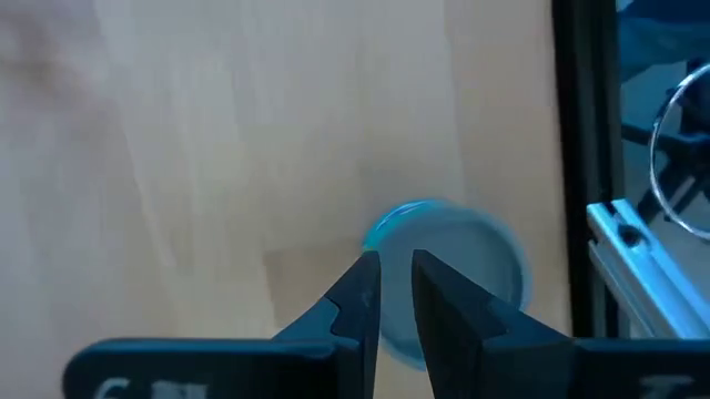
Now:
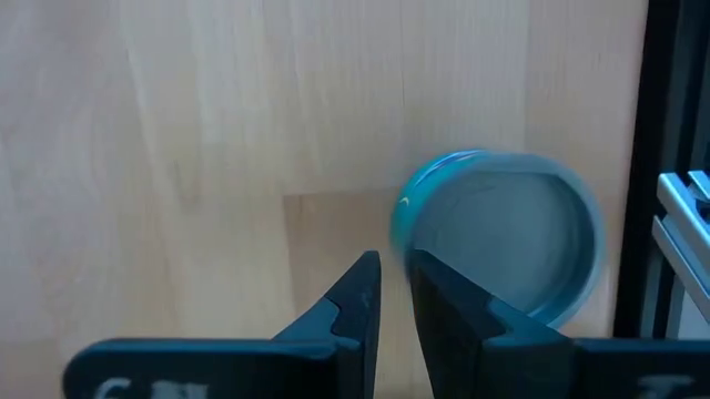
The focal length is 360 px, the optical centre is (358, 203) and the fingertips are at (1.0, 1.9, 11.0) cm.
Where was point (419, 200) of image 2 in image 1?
[376, 243]
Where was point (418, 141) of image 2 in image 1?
[373, 197]
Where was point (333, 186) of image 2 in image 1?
[304, 242]
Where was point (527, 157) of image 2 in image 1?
[465, 210]
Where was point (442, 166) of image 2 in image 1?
[393, 218]
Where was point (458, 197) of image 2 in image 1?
[410, 242]
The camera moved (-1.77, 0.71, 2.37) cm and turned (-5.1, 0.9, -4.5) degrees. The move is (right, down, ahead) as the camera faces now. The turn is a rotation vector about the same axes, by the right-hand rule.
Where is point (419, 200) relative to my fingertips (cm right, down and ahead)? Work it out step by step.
Same point in image 1: (376, 243)
Lens distortion: small
Corrected for the turn = (376, 243) rotated by (5.1, -0.9, 4.5) degrees = (368, 212)
Shift in x = 368 − 419 = -51 px
Pixels from centre = 368 − 358 = 10 px
Depth = (focal length × move right − pixels from centre × move ahead) ÷ shift = (360 × (-1.77) − 10 × 2.37) ÷ (-51) = (-637.2 − 23.7) ÷ (-51) = -660.9 ÷ (-51) = 13.0 cm
Right of the camera = (x − centre x) × depth ÷ focal length = (419 − 358) × 13.0 ÷ 360 = 2.2 cm
Down from the camera = (y − centre y) × depth ÷ focal length = (200 − 203) × 13.0 ÷ 360 = -0.1 cm
Offset = (right, down, depth) − fingertips = (2.2, -0.1, 13.0) − (1.0, 1.9, 11.0) = (1.2, -2.0, 2.0) cm
If I closed now, would that point be between the fingertips? no
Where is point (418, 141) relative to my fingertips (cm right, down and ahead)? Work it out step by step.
Same point in image 1: (373, 197)
Lens distortion: small
Corrected for the turn = (373, 197) rotated by (5.1, -0.9, 4.5) degrees = (369, 166)
Shift in x = 369 − 418 = -49 px
Pixels from centre = 369 − 358 = 11 px
Depth = (focal length × move right − pixels from centre × move ahead) ÷ shift = (360 × (-1.77) − 11 × 2.37) ÷ (-49) = (-637.2 − 26.07) ÷ (-49) = -663.27 ÷ (-49) = 13.5 cm
Right of the camera = (x − centre x) × depth ÷ focal length = (418 − 358) × 13.5 ÷ 360 = 2.2 cm
Down from the camera = (y − centre y) × depth ÷ focal length = (141 − 203) × 13.5 ÷ 360 = -2.3 cm
Offset = (right, down, depth) − fingertips = (2.2, -2.3, 13.5) − (1.0, 1.9, 11.0) = (1.2, -4.2, 2.5) cm
If I closed now, would that point be between the fingertips? no
